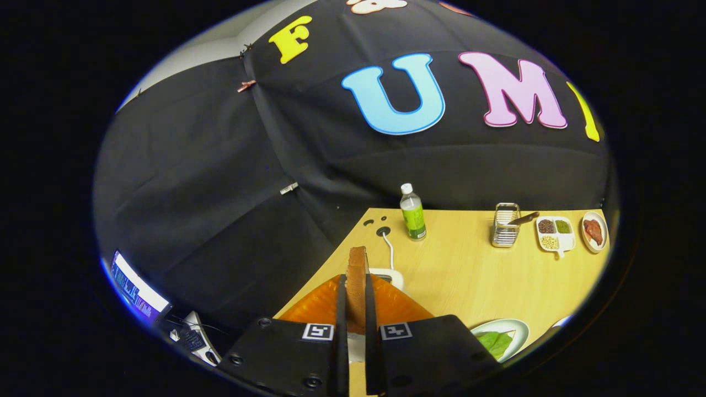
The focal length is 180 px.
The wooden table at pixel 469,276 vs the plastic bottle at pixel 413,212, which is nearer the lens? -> wooden table
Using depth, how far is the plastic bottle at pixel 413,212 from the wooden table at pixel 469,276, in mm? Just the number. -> 258
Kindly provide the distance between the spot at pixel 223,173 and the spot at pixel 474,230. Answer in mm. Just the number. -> 970
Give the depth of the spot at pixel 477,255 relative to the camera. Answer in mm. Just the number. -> 396
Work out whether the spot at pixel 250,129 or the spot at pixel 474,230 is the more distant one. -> spot at pixel 250,129
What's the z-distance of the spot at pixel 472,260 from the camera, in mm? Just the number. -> 390
